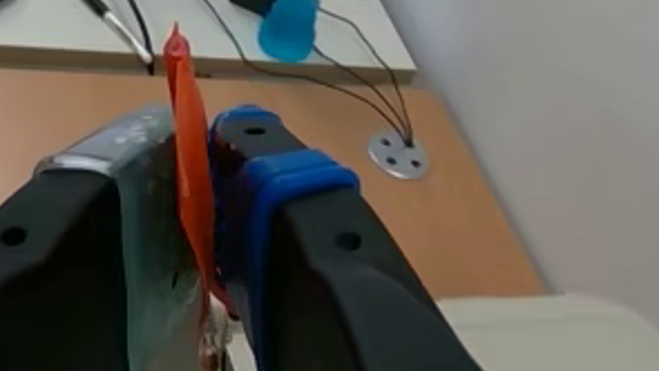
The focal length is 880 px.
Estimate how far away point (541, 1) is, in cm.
91.3
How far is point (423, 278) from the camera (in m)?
0.855
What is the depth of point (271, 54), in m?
1.026
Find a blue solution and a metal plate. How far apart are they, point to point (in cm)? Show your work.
Blue solution: at (287, 34), depth ≈ 102.1 cm
Metal plate: at (400, 159), depth ≈ 97.1 cm
Difference in the image plane ≈ 19.1 cm
Depth difference = 102.1 - 97.1 = 5.0 cm
Straight-line distance = sqrt(difference in the image plane^2 + depth difference^2) = sqrt(19.1^2 + 5.0^2) = 19.7 cm
